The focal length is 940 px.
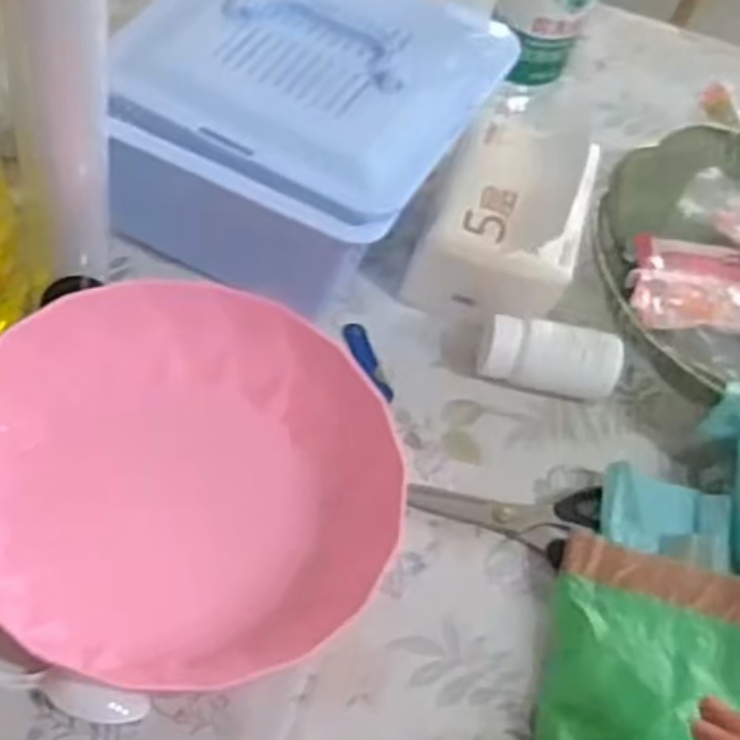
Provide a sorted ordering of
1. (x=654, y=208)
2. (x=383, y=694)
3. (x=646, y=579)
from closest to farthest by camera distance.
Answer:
1. (x=383, y=694)
2. (x=646, y=579)
3. (x=654, y=208)

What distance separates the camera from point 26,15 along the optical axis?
0.439m

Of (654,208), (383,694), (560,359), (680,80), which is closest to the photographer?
(383,694)

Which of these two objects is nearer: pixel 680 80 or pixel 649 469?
pixel 649 469

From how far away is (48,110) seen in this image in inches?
19.03

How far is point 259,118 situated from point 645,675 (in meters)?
0.363

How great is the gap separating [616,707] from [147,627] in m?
0.238

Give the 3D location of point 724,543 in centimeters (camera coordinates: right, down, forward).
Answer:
(18.9, 9.9, 56.4)

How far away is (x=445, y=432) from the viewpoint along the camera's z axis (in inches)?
23.67

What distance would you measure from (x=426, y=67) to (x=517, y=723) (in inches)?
15.15

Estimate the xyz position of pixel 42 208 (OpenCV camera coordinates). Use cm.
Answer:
(-19.0, -9.3, 53.1)

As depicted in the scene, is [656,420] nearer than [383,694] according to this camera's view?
No

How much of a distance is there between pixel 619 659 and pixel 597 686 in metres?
0.018

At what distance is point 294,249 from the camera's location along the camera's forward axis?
26.32 inches

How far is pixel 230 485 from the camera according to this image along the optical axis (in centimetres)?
54.8

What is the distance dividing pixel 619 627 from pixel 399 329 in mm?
230

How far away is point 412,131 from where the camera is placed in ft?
1.890

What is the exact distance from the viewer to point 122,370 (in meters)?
0.548

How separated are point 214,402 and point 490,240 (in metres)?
0.193

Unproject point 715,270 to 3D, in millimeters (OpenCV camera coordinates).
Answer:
(220, -60, 701)

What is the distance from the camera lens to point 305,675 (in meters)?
0.478

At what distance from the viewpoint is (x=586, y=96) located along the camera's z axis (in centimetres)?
83.9

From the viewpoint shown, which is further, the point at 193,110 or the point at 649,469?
the point at 649,469
